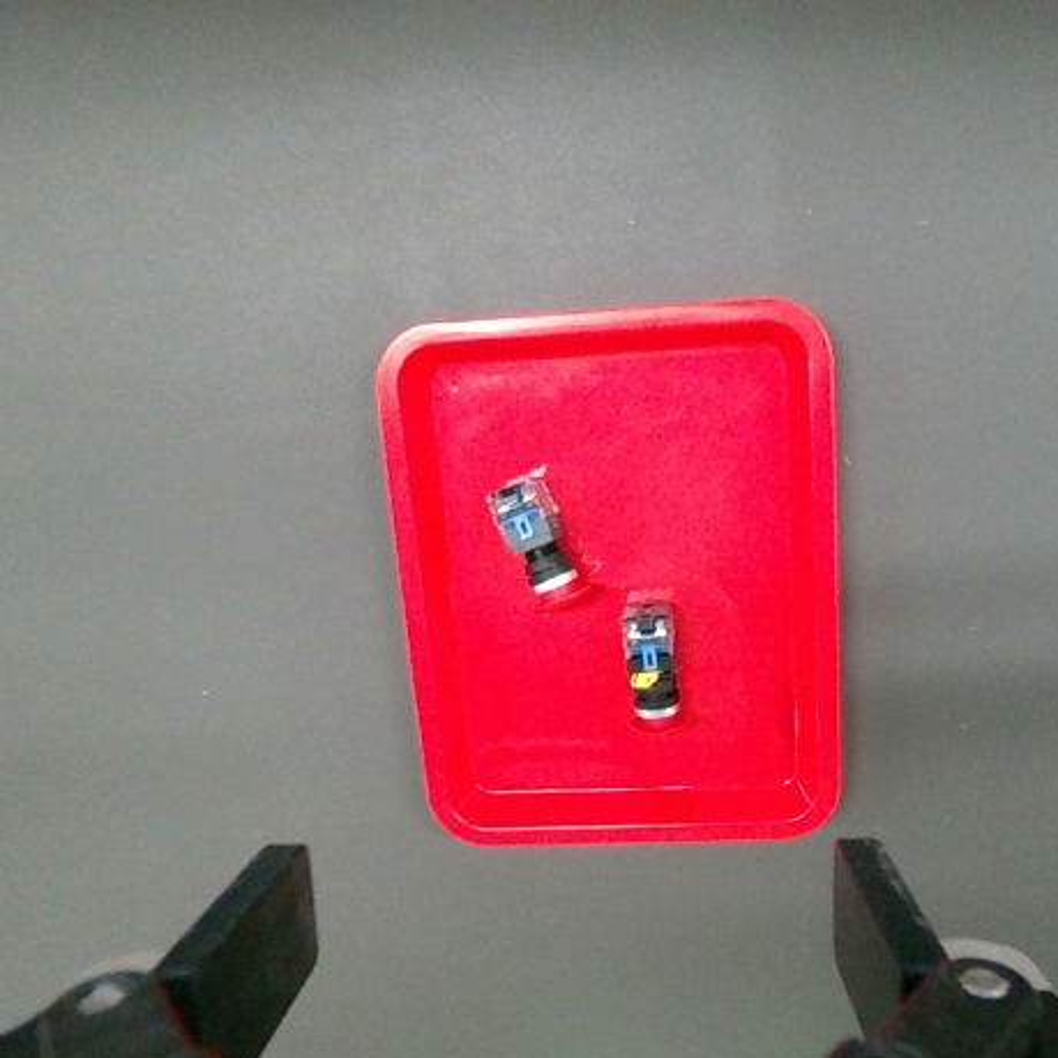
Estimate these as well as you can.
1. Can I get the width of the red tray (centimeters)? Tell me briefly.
Approximately 26.3 centimeters.
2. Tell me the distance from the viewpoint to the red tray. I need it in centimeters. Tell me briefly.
Close to 54.0 centimeters.
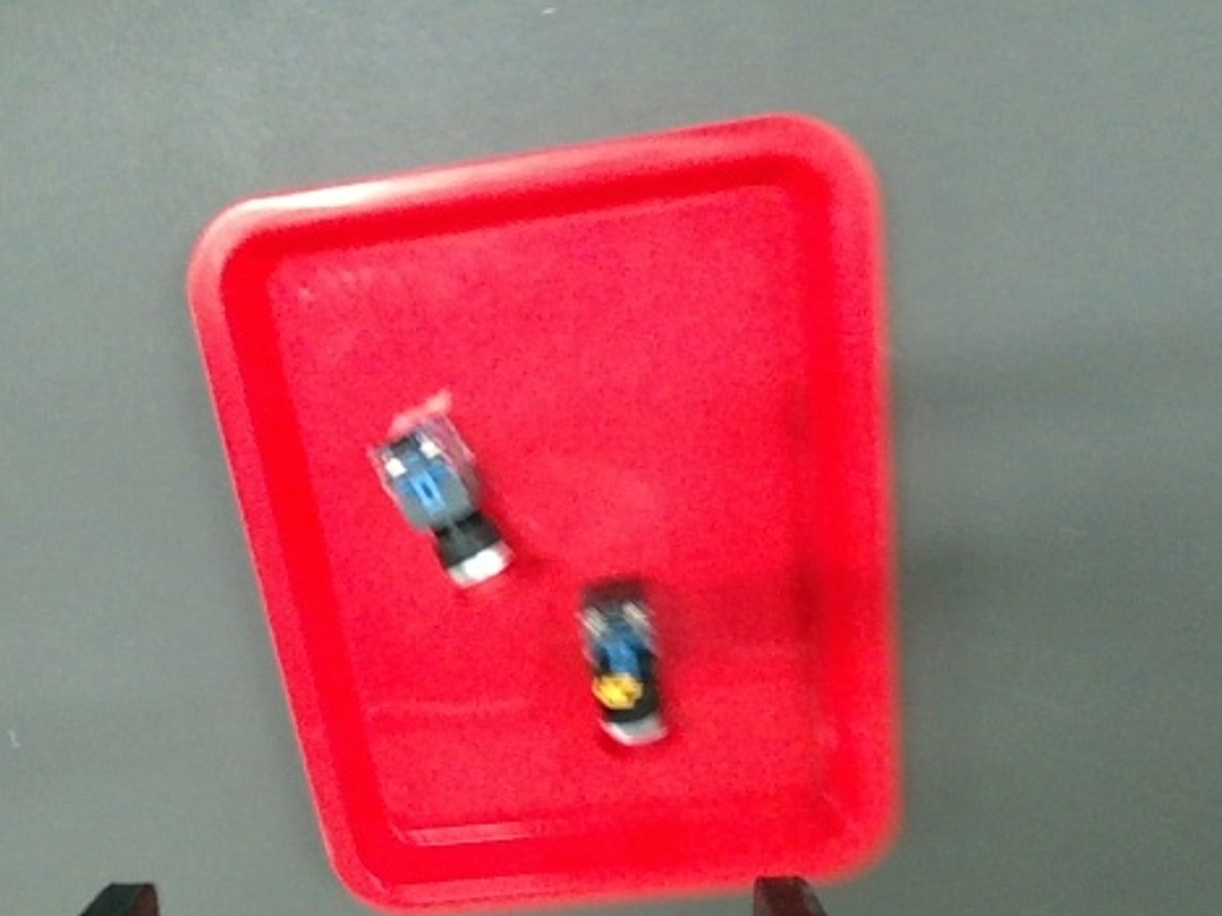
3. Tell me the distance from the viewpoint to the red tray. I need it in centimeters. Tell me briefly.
Close to 41.4 centimeters.
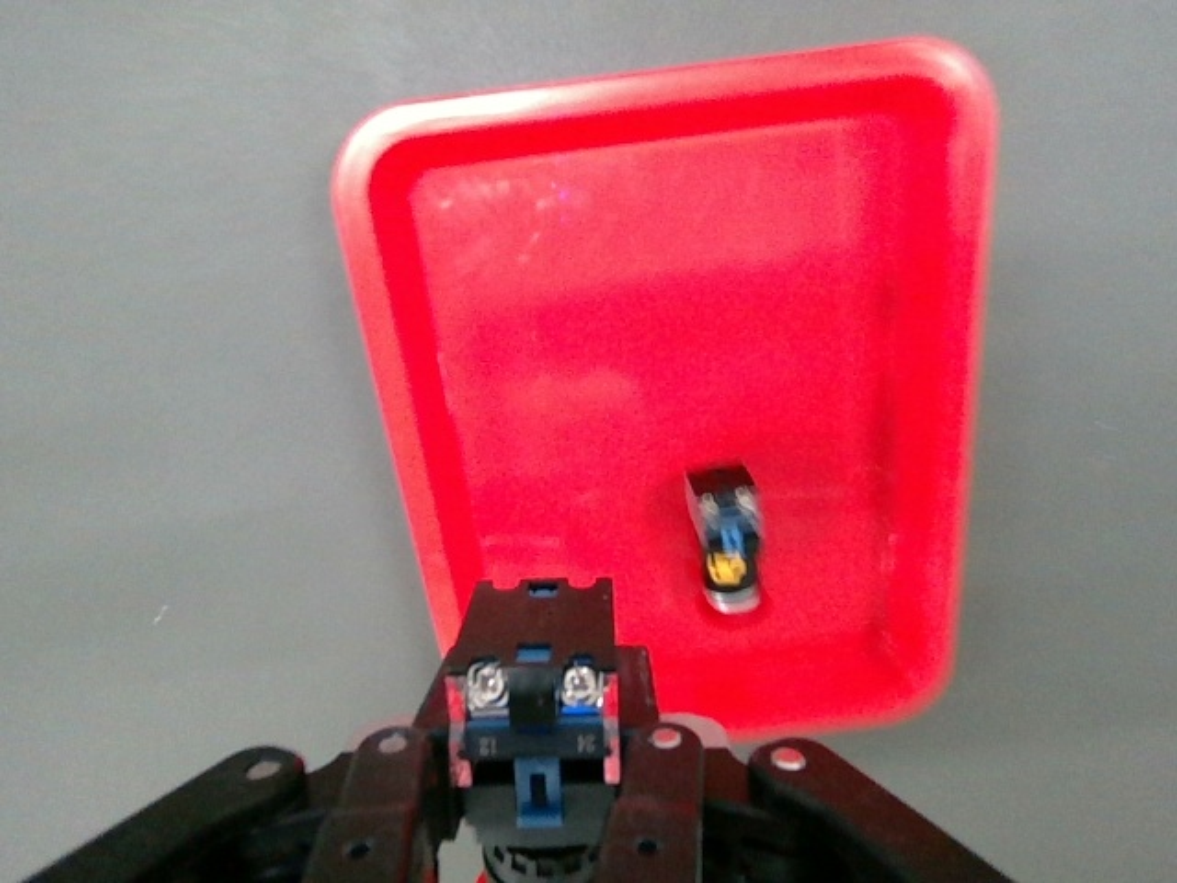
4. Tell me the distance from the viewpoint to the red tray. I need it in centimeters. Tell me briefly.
Close to 32.7 centimeters.
